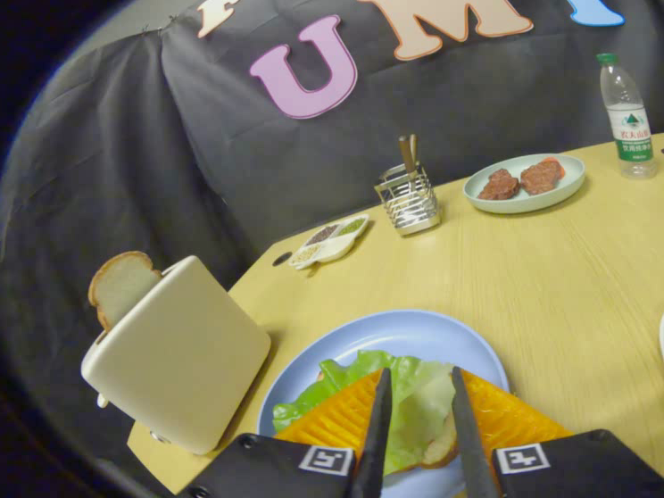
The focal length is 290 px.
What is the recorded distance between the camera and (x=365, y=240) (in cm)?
55.4

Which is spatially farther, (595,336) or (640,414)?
(595,336)

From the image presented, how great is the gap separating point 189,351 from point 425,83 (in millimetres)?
749

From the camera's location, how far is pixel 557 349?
15.2 centimetres

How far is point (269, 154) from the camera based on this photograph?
2.751 feet

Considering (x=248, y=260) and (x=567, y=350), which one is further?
(x=248, y=260)

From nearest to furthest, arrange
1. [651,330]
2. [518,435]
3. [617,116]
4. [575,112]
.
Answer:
[518,435], [651,330], [617,116], [575,112]

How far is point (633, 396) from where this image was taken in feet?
0.26

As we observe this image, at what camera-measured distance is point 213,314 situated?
0.31 m

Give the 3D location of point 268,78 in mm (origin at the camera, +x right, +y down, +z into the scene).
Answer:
(-240, -563, 722)

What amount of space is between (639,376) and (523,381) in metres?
0.09

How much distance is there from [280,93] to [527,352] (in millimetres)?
885

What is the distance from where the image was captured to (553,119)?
0.49m

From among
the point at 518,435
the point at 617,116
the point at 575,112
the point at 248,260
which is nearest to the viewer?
the point at 518,435

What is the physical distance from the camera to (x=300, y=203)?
887 millimetres

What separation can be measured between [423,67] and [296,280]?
2.062ft

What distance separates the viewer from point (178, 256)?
820 millimetres

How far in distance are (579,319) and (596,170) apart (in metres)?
0.39

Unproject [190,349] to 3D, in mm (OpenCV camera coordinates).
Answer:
(-159, 113, 267)

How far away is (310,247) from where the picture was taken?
2.073 ft

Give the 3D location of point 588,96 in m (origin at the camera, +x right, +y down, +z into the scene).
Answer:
(0.565, -0.454, 0.408)

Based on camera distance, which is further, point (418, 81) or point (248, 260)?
point (248, 260)

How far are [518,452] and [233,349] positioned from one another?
0.32 meters
